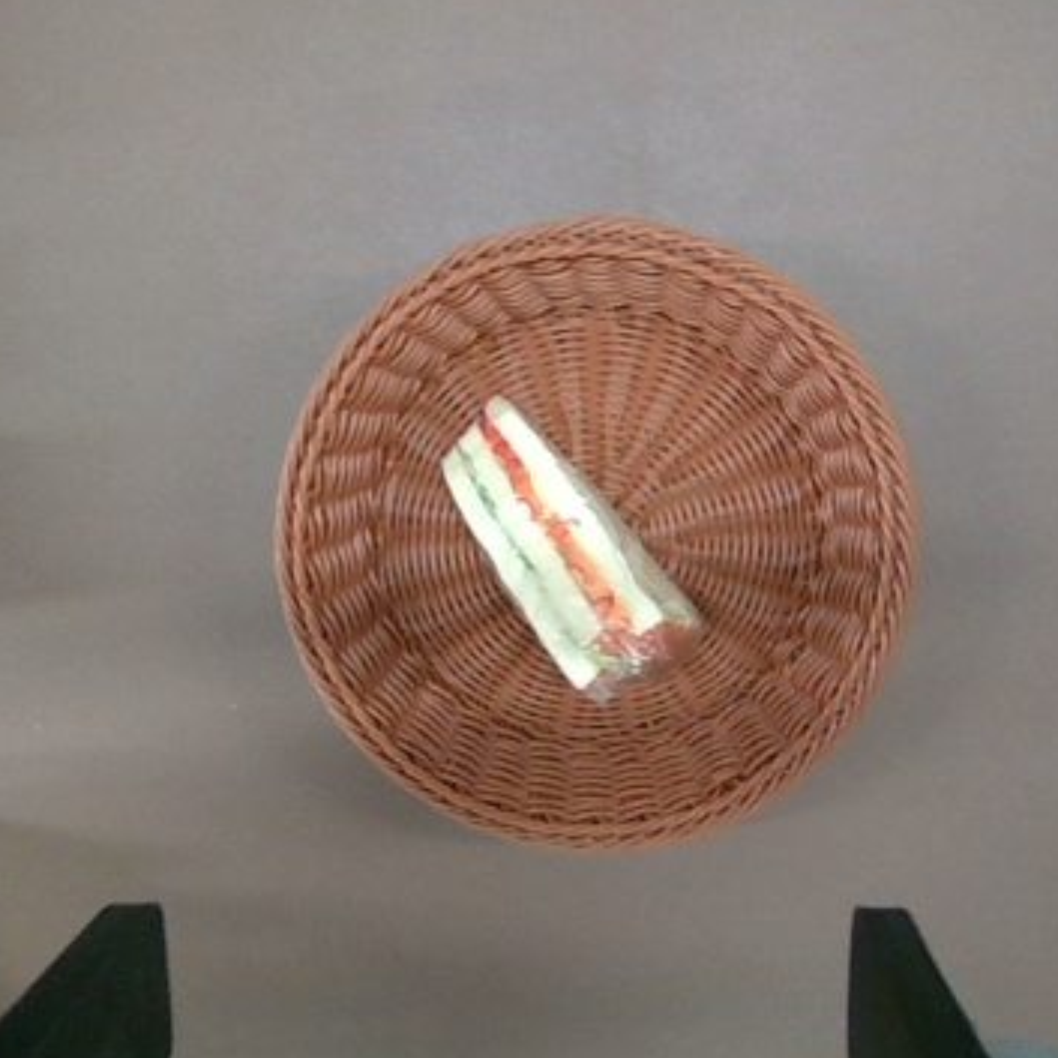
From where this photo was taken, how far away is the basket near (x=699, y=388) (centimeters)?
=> 56.1 cm
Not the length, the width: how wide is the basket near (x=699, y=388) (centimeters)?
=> 29.1 cm
